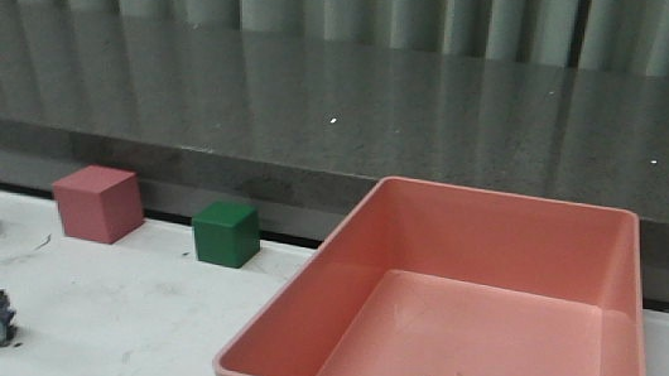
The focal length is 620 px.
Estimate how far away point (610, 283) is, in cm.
57.2
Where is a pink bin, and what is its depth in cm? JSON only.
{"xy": [503, 297], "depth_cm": 60.9}
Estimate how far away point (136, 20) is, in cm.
125.3
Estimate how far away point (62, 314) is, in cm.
56.4
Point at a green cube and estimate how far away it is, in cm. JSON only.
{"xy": [225, 227], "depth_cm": 62.1}
